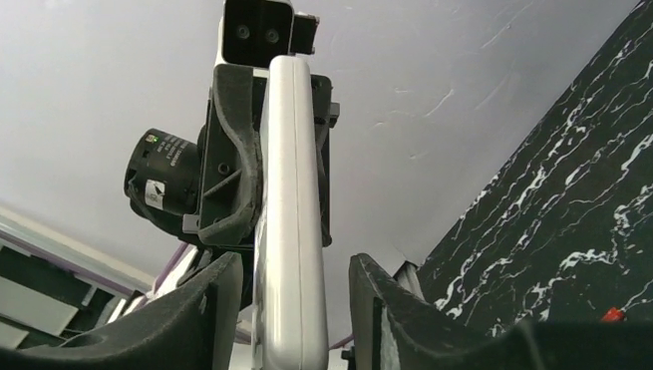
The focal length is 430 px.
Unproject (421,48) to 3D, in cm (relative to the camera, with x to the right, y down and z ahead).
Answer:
(14.2, -20.5, 66.7)

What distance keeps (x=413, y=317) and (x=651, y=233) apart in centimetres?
45.9

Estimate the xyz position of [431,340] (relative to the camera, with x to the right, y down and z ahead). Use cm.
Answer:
(1.7, 2.6, 7.0)

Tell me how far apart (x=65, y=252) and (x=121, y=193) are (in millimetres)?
150

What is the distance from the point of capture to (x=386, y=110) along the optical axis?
700 mm

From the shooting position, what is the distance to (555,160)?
0.609 metres

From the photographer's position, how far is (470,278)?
634 mm

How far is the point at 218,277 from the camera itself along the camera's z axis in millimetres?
119

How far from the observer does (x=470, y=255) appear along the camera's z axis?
0.663m

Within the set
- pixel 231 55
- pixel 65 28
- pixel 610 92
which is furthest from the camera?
pixel 65 28

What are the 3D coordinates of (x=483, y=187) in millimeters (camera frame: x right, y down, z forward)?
(263, 6, 736)

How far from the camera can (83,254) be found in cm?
76.2

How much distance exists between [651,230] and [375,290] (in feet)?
1.481

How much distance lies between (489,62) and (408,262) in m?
0.372

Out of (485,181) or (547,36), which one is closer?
(547,36)

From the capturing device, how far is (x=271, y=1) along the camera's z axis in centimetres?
26.0

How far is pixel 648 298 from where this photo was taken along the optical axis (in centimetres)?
39.6

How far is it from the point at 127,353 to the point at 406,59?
2.183 feet

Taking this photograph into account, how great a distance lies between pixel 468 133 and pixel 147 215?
1.786 ft

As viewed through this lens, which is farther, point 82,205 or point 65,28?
point 82,205

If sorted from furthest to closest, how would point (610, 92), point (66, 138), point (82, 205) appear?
point (82, 205) > point (66, 138) > point (610, 92)

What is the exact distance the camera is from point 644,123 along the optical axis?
511mm

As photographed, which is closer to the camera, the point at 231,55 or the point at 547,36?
the point at 231,55
